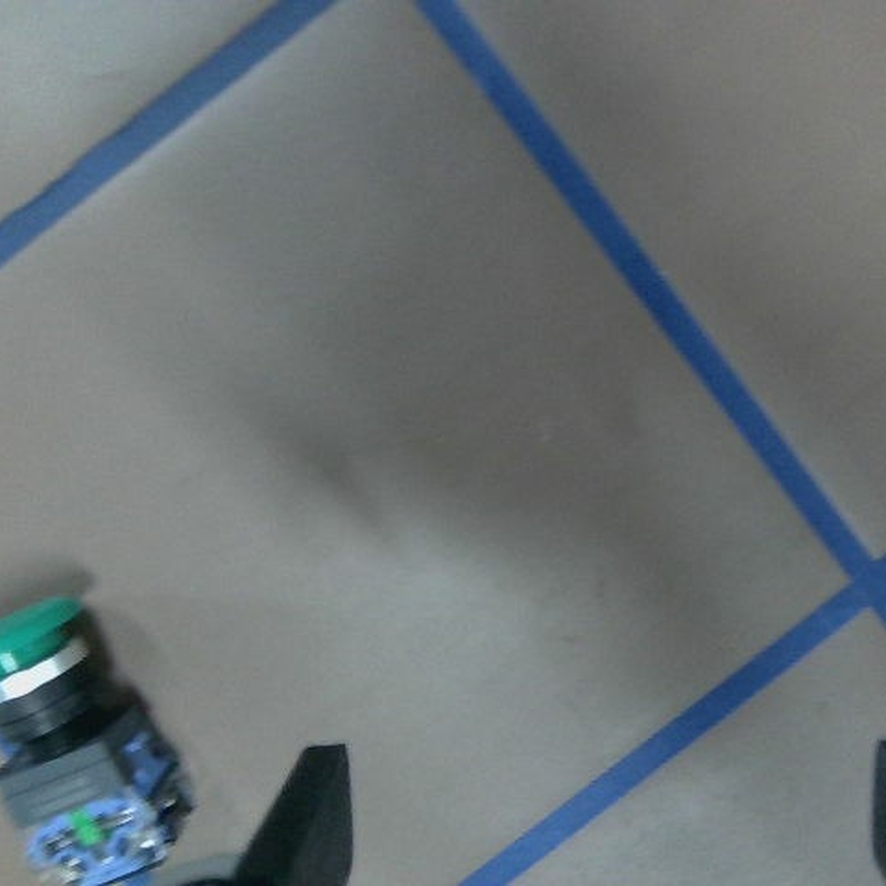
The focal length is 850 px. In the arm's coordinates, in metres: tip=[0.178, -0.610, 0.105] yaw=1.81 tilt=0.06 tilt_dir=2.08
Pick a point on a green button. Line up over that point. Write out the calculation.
Green button: at (17, 641)
Where the gripper would land: (571, 604)
Gap right in the picture ≈ -0.148 m
Gap up in the picture ≈ 0.003 m
Picture right, in the arm's axes = (cos(yaw), sin(yaw)) = (cos(1.81), sin(1.81)) = (-0.237, 0.972)
Picture up, in the arm's axes = (-sin(yaw), cos(yaw)) = (-0.972, -0.237)
Move = gap right × picture right + gap up × picture up = -0.148 × (-0.237, 0.972) + 0.003 × (-0.972, -0.237) = (0.032, -0.145) m
Target = tip + move = (0.178, -0.610) + (0.032, -0.145) = (0.210, -0.755) m
Distance to move = √(0.032² + (-0.145)²) = 0.148 m
Lined up already (within 0.02 m)? 0.148 ≥ 0.02, so no
